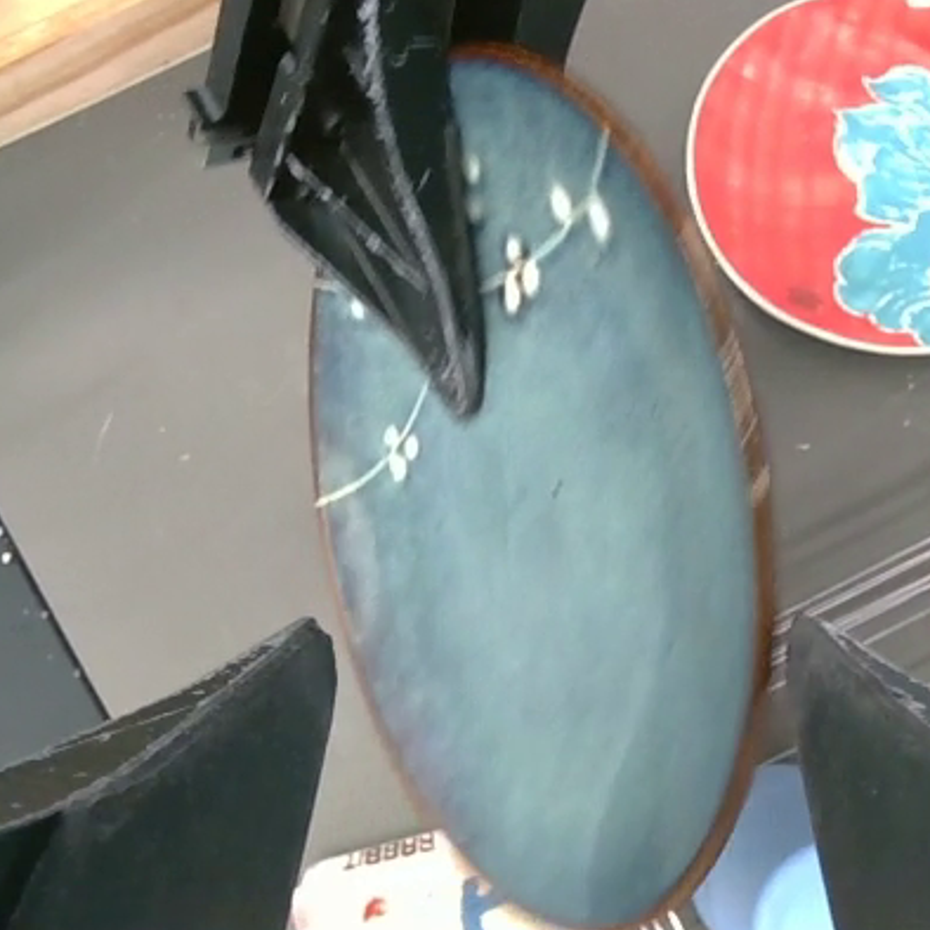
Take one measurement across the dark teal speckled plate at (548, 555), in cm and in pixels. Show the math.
Physical size ≈ 19.6 cm
Edge pixels: (453, 71), (636, 925)
Size in pixels = √((636 - 453)² + (925 - 71)²) = 873 px
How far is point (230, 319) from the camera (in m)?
0.515
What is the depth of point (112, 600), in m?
0.485
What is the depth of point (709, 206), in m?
0.487
